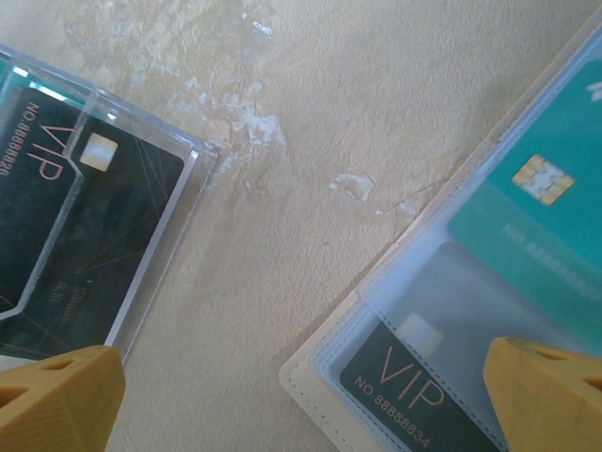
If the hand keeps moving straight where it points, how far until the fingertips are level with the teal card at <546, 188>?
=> approx. 2.8 centimetres
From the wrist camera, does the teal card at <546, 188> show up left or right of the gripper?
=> right
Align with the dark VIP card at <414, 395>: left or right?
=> right
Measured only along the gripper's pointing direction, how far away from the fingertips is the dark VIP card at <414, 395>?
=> approx. 0.5 centimetres
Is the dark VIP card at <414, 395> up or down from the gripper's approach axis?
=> down
